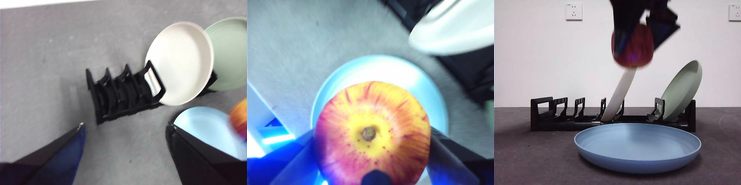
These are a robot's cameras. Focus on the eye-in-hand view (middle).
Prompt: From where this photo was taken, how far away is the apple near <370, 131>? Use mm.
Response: approx. 94 mm

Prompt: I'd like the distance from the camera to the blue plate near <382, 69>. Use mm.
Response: approx. 278 mm

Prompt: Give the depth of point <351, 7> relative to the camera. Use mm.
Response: approx. 301 mm

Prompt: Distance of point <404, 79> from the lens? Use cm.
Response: approx. 27.9 cm

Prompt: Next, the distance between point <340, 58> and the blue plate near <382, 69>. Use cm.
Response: approx. 7.4 cm

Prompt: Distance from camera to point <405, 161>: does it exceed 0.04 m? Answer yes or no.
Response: yes

